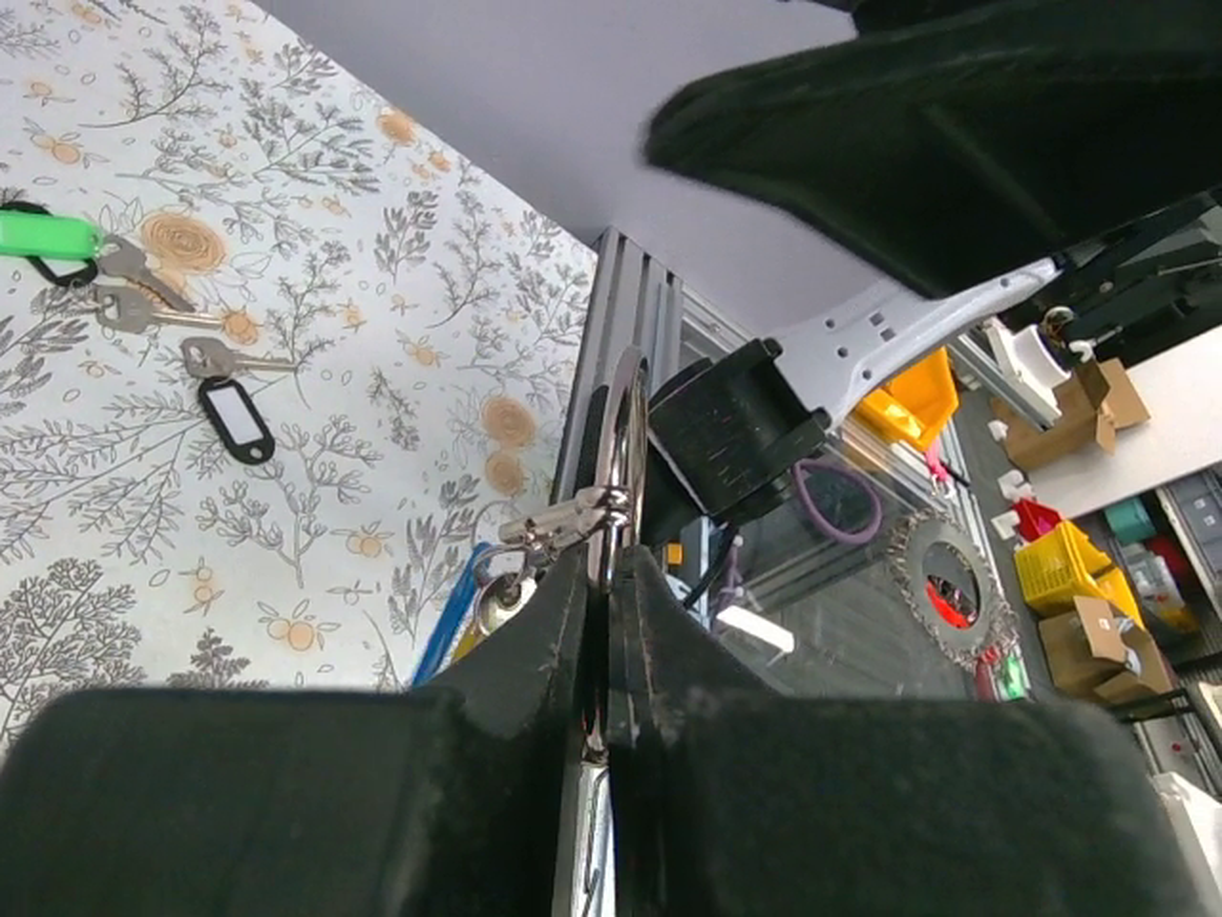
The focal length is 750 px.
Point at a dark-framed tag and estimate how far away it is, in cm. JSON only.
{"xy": [235, 415], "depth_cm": 35.3}
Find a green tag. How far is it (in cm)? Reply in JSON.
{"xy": [46, 234], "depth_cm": 33.4}
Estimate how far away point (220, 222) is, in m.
0.409
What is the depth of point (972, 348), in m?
1.236
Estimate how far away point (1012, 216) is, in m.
0.123
